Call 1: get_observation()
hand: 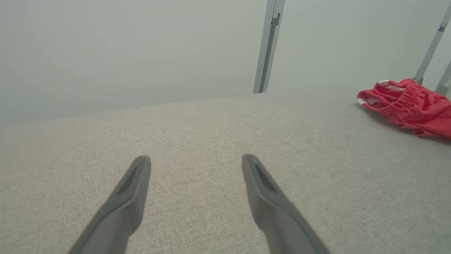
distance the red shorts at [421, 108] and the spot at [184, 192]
37.7cm

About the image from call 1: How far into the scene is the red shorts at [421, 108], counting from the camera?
37.5cm

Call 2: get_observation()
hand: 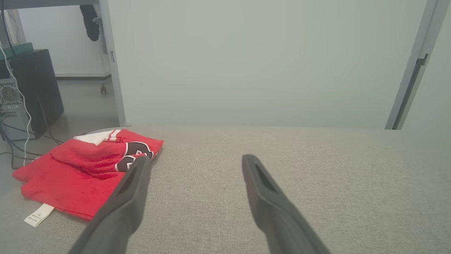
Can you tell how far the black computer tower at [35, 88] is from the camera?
122.3cm

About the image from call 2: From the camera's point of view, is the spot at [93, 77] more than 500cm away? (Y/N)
N

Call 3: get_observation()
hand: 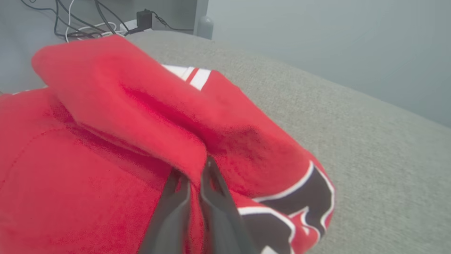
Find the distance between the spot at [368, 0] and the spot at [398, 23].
7.0cm

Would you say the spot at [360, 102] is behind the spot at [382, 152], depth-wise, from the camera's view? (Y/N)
Y

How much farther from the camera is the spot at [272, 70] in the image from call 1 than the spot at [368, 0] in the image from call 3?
44.6cm

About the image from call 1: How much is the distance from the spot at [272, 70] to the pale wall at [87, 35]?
62.0cm

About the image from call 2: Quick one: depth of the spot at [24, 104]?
112.9cm

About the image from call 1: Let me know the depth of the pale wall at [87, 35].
55.9cm

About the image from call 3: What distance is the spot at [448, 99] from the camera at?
50.7cm

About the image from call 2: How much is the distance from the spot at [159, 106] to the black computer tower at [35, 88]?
93.8cm

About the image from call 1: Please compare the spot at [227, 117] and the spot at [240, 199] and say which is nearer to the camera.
the spot at [240, 199]

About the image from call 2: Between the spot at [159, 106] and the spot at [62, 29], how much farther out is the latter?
131.7cm

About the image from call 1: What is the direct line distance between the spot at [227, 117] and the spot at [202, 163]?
12.8cm

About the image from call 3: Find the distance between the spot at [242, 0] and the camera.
52.2cm

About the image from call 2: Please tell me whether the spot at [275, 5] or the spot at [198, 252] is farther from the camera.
the spot at [275, 5]

